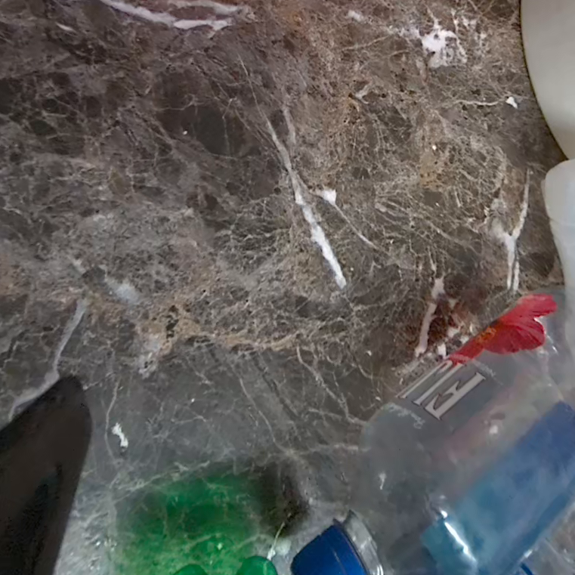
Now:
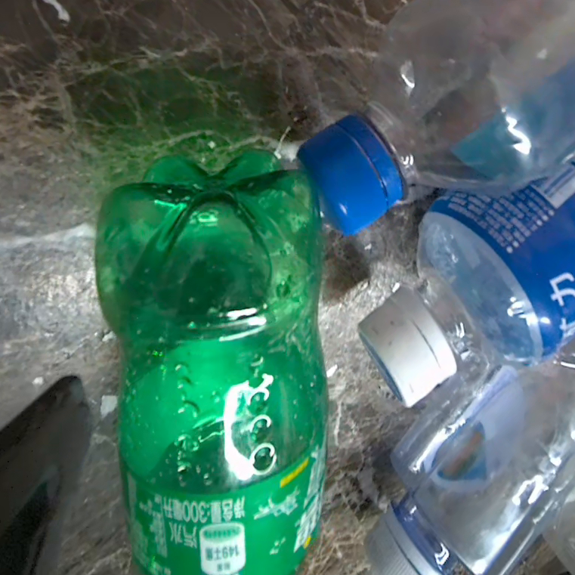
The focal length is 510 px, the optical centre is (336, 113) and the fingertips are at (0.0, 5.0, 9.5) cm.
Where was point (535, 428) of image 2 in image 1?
out of view
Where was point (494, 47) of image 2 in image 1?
[441, 481]
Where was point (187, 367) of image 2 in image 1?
out of view
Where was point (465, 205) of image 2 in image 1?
out of view
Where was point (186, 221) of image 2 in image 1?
out of view
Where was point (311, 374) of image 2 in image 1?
out of view
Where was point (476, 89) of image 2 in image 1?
[429, 519]
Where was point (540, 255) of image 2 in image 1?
out of view
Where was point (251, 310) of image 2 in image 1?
out of view
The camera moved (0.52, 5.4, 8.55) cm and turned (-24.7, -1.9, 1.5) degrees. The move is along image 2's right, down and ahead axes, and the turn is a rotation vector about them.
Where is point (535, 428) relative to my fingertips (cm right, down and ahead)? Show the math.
In image 1: out of view, so can't triangulate
Depth ≈ 20.3 cm
Right of the camera ≈ 8.0 cm
Down from the camera ≈ 11.8 cm
From the fingertips = (right, down, depth) − fingertips = (8.0, 11.8, 20.3) − (0.0, 5.0, 9.5) = (8.0, 6.8, 10.8) cm
Between the fingers? no
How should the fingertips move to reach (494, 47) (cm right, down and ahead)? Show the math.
In image 1: (441, 481)
Lens distortion: small, but non-square pixels can throw off triangulation
Depth ≈ 13.8 cm
Right of the camera = (x − centre x) × depth ÷ focal length = (494 − 336) × 13.8 ÷ 510 = 4.3 cm
Down from the camera = (y − centre y) × depth ÷ focal length = (47 − 113) × 13.8 ÷ 510 = -1.8 cm
From the fingertips = (right, down, depth) − fingertips = (4.3, -1.8, 13.8) − (0.0, 5.0, 9.5) = (4.3, -6.8, 4.3) cm
Between the fingers? no
